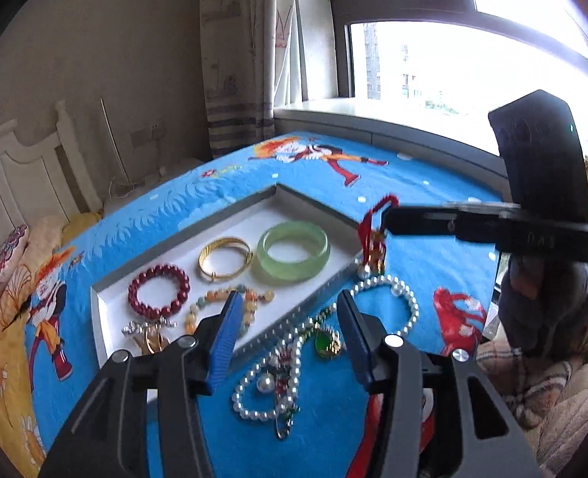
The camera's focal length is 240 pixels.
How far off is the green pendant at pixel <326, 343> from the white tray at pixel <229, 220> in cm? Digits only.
20
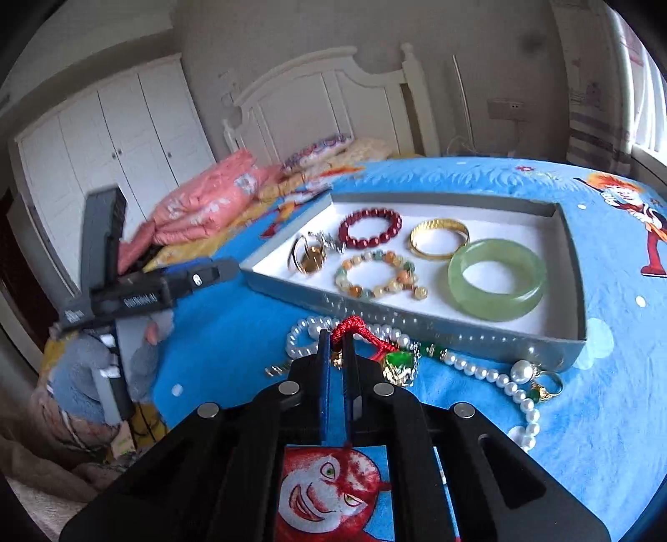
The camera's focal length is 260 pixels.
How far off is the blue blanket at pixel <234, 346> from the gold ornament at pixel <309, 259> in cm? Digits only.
11
